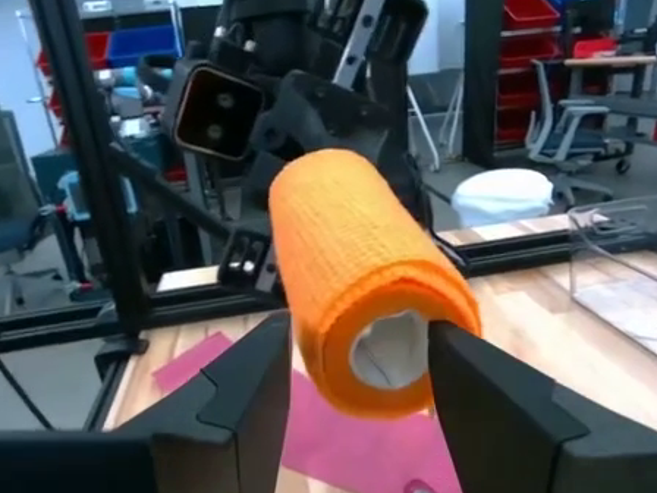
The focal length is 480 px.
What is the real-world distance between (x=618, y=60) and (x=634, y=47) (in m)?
0.284

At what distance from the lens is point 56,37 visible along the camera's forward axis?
1.543ft

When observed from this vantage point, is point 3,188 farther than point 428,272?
Yes

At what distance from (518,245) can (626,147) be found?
3512 mm

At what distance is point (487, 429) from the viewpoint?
0.077m

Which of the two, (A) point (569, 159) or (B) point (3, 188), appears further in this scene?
(A) point (569, 159)

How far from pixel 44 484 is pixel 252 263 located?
248 mm

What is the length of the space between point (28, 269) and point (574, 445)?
302.7cm

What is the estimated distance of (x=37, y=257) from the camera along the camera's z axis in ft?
8.410

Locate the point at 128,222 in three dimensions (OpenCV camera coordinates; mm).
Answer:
(-236, -28, 553)

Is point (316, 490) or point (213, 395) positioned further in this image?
point (316, 490)

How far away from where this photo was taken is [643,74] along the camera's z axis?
3339 millimetres

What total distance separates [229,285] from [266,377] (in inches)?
8.16

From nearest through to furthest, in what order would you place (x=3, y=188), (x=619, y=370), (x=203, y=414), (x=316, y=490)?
(x=203, y=414) < (x=316, y=490) < (x=619, y=370) < (x=3, y=188)

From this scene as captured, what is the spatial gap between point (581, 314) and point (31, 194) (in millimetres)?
2647

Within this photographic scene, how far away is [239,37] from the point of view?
0.267 m

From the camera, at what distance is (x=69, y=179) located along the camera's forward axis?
2070 millimetres

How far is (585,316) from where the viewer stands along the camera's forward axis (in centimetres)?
53.6

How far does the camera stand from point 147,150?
6.876 feet

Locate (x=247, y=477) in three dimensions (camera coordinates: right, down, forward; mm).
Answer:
(-11, 32, 64)

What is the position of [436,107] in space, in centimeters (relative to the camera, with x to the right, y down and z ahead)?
(105.1, -135.5, 468.5)

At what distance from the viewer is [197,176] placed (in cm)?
241.0

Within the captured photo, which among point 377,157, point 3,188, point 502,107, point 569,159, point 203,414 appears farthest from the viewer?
point 502,107
